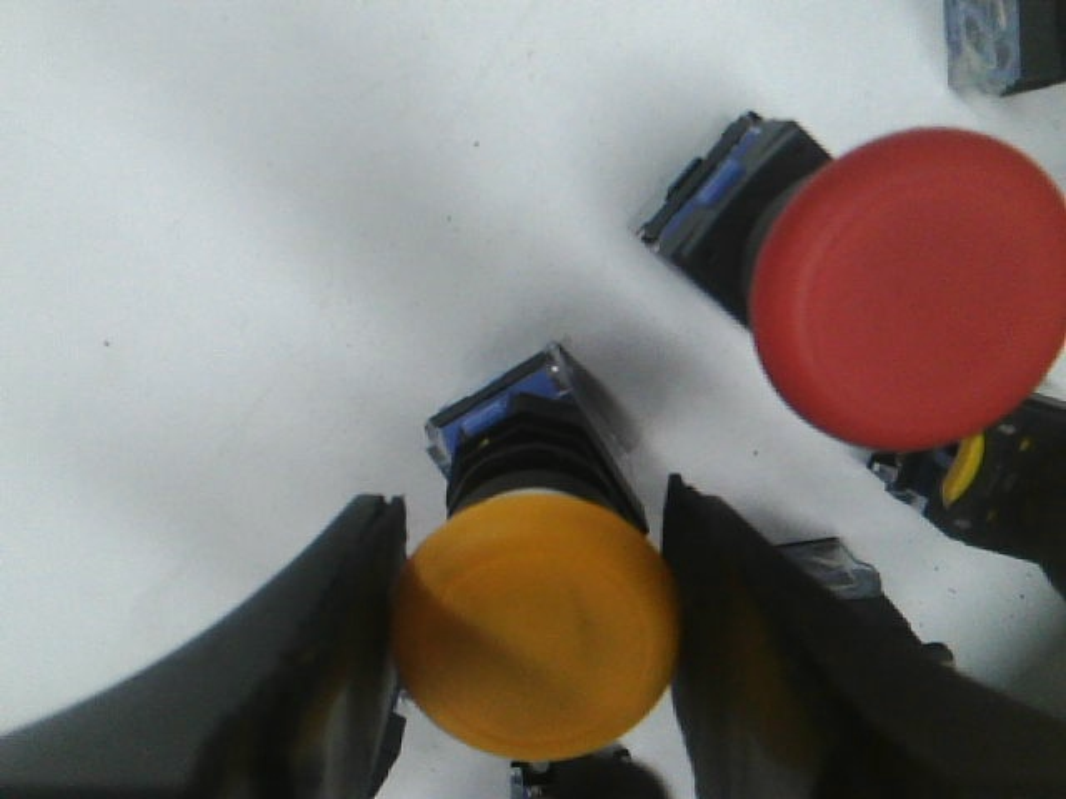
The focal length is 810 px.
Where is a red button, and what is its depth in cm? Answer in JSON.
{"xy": [908, 287], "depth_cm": 9.4}
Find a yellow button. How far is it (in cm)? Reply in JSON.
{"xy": [535, 615], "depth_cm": 10.1}
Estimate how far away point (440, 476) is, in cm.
17.9
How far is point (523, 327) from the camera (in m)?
0.171
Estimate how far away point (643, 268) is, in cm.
16.9
